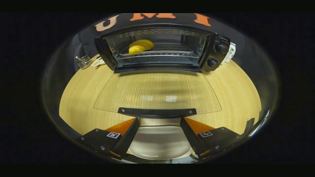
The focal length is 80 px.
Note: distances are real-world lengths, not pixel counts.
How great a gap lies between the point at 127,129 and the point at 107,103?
0.149 metres

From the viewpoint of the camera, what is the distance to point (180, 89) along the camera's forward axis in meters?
0.218

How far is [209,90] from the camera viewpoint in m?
0.214

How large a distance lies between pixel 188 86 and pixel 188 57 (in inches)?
4.31

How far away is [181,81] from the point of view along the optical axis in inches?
9.26

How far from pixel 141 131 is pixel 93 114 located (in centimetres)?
16.6

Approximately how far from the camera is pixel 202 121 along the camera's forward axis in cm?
16.6

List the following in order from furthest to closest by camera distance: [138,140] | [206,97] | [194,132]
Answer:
[206,97], [138,140], [194,132]

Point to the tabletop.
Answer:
(81, 98)

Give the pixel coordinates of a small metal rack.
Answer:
(83,61)

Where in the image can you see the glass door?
(157,90)

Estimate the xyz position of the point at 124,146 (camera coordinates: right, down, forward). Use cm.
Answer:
(-4.1, 7.4, 6.7)

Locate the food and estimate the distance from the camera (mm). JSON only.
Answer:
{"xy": [141, 46], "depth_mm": 206}

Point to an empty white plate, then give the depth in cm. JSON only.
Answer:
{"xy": [159, 142], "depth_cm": 13.3}

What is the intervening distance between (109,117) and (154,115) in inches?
5.23

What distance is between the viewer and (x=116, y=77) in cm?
25.4

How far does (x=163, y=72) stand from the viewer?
258mm

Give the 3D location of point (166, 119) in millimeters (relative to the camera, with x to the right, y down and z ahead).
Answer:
(16, 71, 171)

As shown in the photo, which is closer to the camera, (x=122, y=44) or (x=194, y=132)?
(x=194, y=132)

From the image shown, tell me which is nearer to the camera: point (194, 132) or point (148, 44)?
point (194, 132)

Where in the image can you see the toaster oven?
(163, 47)

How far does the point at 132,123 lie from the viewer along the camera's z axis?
0.120 metres

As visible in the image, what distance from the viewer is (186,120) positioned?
0.128 metres
